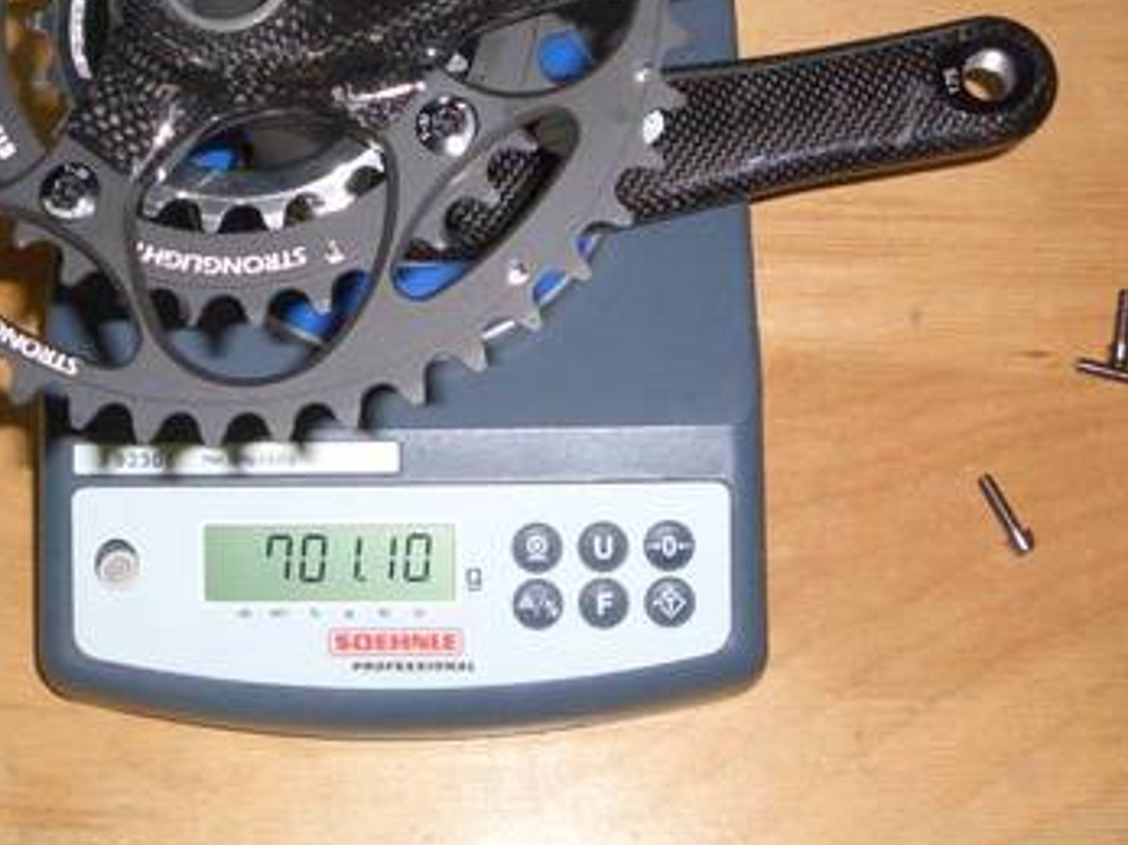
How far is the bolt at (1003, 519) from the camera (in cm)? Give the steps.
Opposite edges: (984, 473), (1029, 554)
Actual span: about 2.6 cm
Span in the image = sqrt((1029 - 984)^2 + (554 - 473)^2) = 93 px
Focal length: about 2030 px
Depth = focal length * actual span / span in the image = 2030 * 2.6 / 93 = 56.8 cm
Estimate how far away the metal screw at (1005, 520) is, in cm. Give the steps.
Opposite edges: (984, 473), (1029, 554)
Actual span: about 2.6 cm
Span in the image = sqrt((1029 - 984)^2 + (554 - 473)^2) = 93 px
Depth = focal length * actual span / span in the image = 2030 * 2.6 / 93 = 56.8 cm
